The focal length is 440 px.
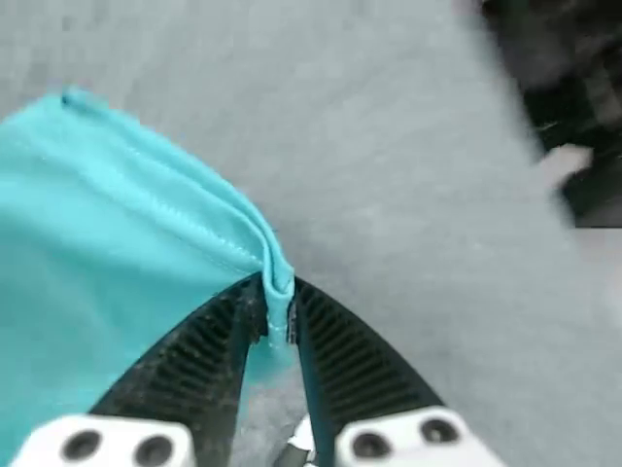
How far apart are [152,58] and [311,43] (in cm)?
10.0

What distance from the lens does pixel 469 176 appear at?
328 millimetres

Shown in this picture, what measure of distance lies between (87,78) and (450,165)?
0.240m

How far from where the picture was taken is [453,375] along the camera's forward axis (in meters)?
0.317

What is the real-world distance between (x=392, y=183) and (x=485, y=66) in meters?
0.124

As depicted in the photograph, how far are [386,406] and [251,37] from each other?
243mm

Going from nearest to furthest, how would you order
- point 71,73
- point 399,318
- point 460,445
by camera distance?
point 460,445, point 71,73, point 399,318

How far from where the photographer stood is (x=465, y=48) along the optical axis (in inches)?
12.98

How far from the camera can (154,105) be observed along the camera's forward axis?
0.249 m

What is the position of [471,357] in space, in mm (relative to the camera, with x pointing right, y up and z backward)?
(121, -95, -323)

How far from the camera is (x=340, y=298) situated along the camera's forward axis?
0.287 meters

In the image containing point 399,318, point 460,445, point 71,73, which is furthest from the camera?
point 399,318

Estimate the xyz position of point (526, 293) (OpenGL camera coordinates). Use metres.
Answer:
(0.172, -0.051, -0.345)

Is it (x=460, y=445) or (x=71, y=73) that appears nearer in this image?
(x=460, y=445)

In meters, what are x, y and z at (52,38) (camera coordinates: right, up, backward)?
(-0.133, 0.099, -0.232)

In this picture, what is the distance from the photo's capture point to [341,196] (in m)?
0.290

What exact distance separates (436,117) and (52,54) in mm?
243

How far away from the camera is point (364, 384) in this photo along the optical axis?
92mm

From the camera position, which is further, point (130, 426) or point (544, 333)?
point (544, 333)

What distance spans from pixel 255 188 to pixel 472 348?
0.648ft

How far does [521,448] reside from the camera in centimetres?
33.7

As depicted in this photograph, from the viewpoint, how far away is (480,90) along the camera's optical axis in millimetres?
334
